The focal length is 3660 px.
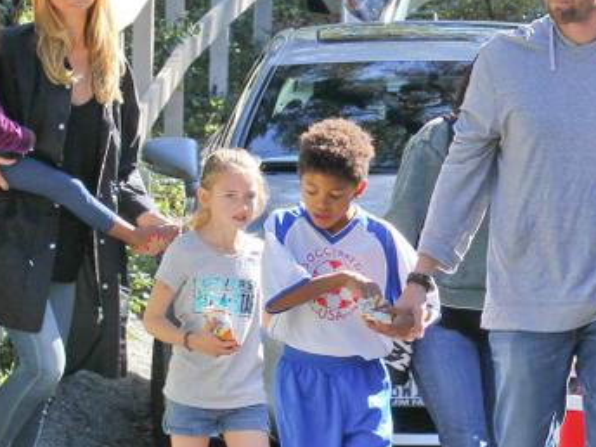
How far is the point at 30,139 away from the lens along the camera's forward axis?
34.8ft

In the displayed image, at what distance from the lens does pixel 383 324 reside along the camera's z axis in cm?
942

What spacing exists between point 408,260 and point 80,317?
164 centimetres

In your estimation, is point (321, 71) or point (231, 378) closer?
point (231, 378)

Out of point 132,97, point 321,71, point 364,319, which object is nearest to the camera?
point 364,319

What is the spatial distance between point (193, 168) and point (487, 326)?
3980 millimetres

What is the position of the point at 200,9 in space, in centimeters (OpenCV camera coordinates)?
(-68, -148, 2535)

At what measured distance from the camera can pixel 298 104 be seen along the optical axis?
14941mm

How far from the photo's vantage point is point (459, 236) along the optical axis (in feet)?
31.2

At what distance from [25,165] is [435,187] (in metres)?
1.50

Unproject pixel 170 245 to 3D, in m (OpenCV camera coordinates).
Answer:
(-0.36, 0.06, 10.29)

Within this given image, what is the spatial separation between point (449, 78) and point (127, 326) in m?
2.31

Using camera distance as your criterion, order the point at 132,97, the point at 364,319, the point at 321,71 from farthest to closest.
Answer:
the point at 321,71
the point at 132,97
the point at 364,319

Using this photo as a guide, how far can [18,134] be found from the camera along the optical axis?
1057cm

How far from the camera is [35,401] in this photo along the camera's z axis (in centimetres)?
1079

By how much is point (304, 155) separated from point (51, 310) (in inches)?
58.5

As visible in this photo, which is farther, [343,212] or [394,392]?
[394,392]

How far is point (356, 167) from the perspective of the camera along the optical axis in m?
9.62

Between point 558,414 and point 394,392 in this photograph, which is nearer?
point 558,414

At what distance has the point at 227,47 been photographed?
23.0 metres

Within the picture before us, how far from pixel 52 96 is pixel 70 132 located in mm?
143

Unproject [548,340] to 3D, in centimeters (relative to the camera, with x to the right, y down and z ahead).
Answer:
(63, 30, 929)

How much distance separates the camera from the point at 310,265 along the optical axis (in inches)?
379
